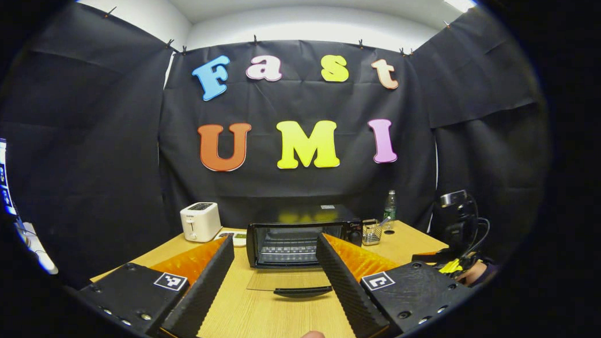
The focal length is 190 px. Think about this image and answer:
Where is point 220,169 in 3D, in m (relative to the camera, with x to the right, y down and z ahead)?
(-0.413, 0.004, 0.889)

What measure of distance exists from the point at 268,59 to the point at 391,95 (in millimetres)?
839

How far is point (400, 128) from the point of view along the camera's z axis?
98.6 cm

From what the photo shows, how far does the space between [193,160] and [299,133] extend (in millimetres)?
594

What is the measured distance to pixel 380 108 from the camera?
1.011 meters

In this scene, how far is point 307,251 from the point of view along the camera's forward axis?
521mm

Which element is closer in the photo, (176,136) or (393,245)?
(393,245)

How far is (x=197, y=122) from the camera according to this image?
883 mm

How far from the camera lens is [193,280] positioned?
69 millimetres

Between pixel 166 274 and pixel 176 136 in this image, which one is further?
pixel 176 136

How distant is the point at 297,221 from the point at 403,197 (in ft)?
2.520

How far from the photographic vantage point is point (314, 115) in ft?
3.197

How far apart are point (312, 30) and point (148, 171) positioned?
162.3cm

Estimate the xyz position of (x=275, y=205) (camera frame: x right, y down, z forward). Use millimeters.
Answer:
(-121, 208, 902)

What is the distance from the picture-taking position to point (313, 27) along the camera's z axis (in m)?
1.085

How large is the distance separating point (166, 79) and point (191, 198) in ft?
2.952

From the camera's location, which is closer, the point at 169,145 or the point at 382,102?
the point at 169,145

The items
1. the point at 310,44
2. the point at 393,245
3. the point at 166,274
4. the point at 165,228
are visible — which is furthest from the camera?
the point at 310,44

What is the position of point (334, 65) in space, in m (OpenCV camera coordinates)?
(0.246, -0.752, 1.014)

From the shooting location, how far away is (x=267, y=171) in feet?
3.007

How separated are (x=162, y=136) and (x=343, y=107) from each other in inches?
42.30

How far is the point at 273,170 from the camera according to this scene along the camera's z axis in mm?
921

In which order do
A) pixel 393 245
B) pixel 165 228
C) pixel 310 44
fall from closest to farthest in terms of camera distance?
pixel 393 245 < pixel 165 228 < pixel 310 44
